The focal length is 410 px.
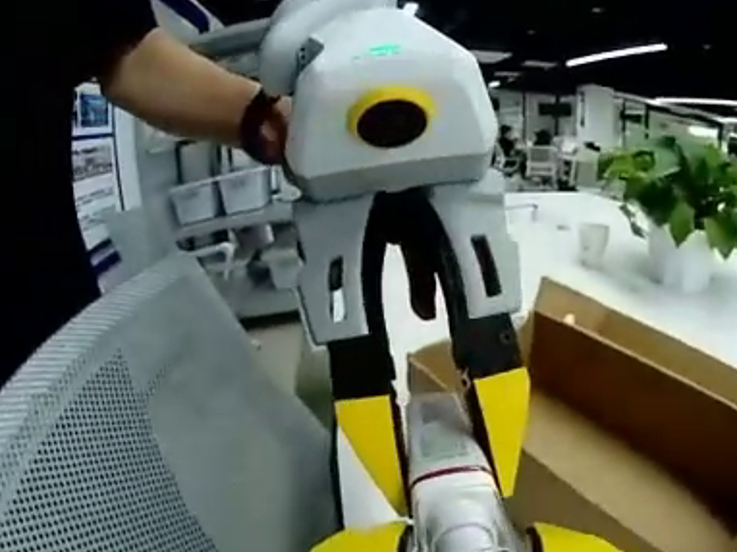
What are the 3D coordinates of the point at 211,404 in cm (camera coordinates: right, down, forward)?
(-11.7, 8.6, 26.9)

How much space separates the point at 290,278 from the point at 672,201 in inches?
88.20

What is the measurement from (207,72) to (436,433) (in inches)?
10.68

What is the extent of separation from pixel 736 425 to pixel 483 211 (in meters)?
0.26

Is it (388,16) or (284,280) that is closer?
(388,16)

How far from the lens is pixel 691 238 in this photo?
55.2cm

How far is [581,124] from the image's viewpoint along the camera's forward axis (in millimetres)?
5063

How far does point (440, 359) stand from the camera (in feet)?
1.16

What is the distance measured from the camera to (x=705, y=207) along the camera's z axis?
50.4cm

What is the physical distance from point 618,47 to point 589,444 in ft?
18.59

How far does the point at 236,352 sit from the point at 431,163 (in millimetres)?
252

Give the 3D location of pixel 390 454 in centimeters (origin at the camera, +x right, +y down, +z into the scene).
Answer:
(0.6, 6.1, 13.1)

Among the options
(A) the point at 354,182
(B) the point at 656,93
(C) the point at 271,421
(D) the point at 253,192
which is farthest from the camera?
(B) the point at 656,93

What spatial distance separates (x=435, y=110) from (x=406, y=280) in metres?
0.66

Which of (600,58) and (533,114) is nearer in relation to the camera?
(600,58)

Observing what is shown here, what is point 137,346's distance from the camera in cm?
23.6

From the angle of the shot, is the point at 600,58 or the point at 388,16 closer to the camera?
the point at 388,16

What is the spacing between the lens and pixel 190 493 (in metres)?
0.20

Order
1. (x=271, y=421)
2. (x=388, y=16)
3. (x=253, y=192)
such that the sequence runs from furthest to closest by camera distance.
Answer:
1. (x=253, y=192)
2. (x=271, y=421)
3. (x=388, y=16)

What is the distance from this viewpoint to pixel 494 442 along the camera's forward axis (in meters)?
0.13

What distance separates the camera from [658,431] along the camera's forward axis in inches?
10.37

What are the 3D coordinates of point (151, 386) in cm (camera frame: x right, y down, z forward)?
(-14.2, 6.3, 22.8)

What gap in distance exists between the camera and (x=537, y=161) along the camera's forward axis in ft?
17.01
